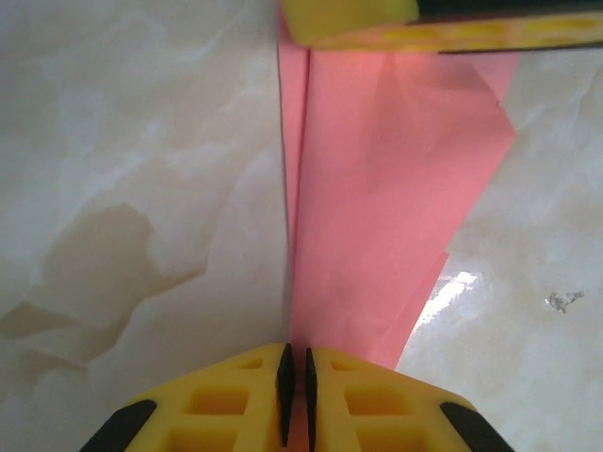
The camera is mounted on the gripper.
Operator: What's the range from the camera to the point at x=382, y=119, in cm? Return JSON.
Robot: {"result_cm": 9.7}
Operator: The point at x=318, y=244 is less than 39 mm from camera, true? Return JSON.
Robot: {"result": false}
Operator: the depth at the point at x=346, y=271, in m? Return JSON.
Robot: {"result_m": 0.096}
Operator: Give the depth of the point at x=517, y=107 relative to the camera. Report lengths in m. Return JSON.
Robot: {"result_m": 0.106}
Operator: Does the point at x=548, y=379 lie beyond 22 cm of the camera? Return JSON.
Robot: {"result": false}
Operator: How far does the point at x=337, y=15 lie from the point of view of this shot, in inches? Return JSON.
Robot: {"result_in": 2.6}
